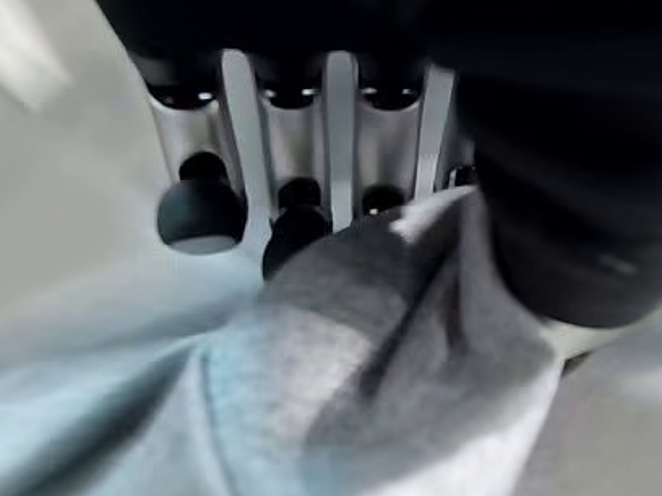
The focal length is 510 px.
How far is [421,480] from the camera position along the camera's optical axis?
69 millimetres

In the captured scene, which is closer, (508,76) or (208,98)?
(508,76)

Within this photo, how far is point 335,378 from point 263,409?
0.039ft

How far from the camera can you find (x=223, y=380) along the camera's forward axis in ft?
0.268

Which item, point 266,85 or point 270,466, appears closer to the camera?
point 270,466

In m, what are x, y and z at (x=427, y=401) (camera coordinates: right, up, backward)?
(0.014, -0.023, -0.072)

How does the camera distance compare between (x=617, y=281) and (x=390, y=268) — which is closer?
(x=617, y=281)

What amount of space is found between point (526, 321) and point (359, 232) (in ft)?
0.113

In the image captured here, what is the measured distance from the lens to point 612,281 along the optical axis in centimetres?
5.8

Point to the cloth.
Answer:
(380, 331)

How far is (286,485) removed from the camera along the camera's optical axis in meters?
0.071

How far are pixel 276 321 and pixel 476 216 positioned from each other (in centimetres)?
3.6

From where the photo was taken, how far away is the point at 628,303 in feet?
0.205

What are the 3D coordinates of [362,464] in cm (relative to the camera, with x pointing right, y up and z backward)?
(0.5, -3.1, -7.0)

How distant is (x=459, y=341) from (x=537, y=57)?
0.039m

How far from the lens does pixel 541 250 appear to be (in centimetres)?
6.2

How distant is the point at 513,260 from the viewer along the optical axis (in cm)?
6.7

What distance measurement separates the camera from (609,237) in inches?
2.17
